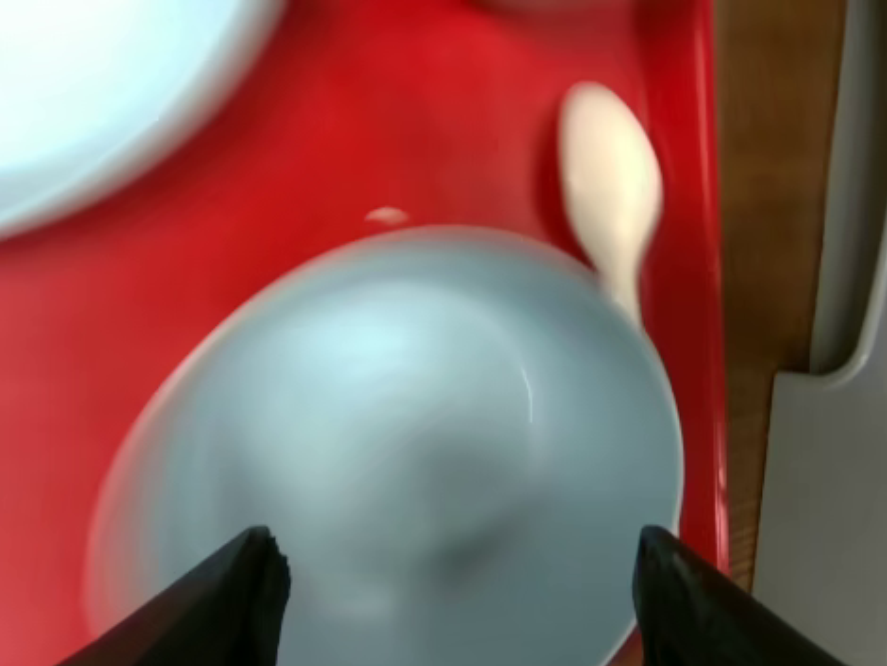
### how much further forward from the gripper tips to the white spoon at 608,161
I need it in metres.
0.114

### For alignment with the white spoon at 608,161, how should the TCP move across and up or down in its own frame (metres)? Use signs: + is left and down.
-0.044, -0.041

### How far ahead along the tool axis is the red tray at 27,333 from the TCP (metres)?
0.051

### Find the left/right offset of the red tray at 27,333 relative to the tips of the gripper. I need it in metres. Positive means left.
0.096

